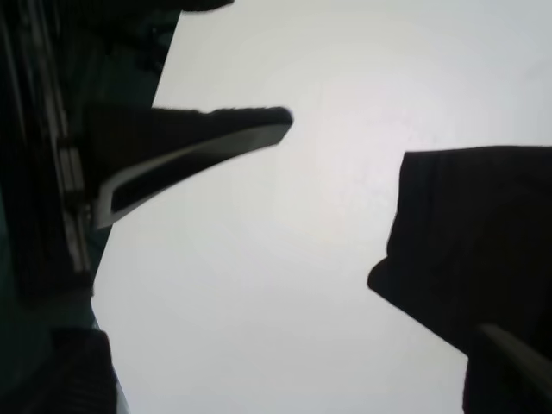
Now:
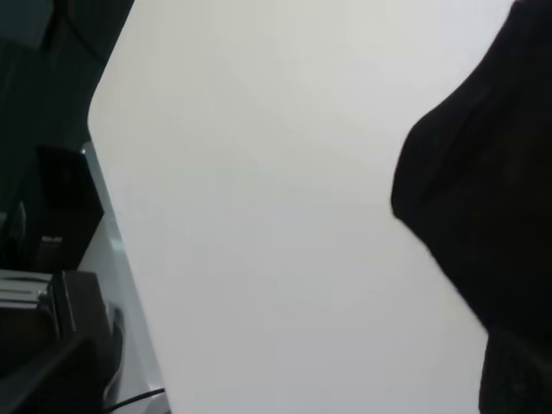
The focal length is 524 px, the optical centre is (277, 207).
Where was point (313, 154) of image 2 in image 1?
[259, 291]
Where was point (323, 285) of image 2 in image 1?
[279, 395]
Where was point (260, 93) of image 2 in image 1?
[219, 249]
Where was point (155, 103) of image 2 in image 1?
[146, 268]
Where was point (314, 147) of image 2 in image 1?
[259, 285]
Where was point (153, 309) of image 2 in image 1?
out of view
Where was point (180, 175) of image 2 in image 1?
[169, 324]
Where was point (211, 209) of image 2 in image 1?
[194, 348]
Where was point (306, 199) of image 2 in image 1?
[259, 327]
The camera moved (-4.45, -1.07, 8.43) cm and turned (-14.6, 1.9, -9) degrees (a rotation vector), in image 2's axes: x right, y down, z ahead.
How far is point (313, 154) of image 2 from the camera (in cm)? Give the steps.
Same point in image 1: (259, 291)
Lens distortion: small
Corrected for the turn = (259, 291) rotated by (14.6, -1.9, 9) degrees = (239, 152)
Parallax in x = 239 - 313 = -74 px
Pixels from centre = 239 - 277 = -38 px
Depth = (focal length * move right - pixels from centre * move ahead) / parallax = (524 * (-4.45) - (-38) * 8.43) / (-74) = (-2331.8 - (-320.34)) / (-74) = -2011.46 / (-74) = 27.2 cm
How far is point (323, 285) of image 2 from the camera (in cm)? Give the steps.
Same point in image 1: (279, 395)
Lens distortion: small
Corrected for the turn = (279, 395) rotated by (14.6, -1.9, 9) degrees = (244, 252)
Parallax in x = 244 - 323 = -79 px
Pixels from centre = 244 - 277 = -33 px
Depth = (focal length * move right - pixels from centre * move ahead) / parallax = (524 * (-4.45) - (-33) * 8.43) / (-79) = (-2331.8 - (-278.19)) / (-79) = -2053.61 / (-79) = 26.0 cm
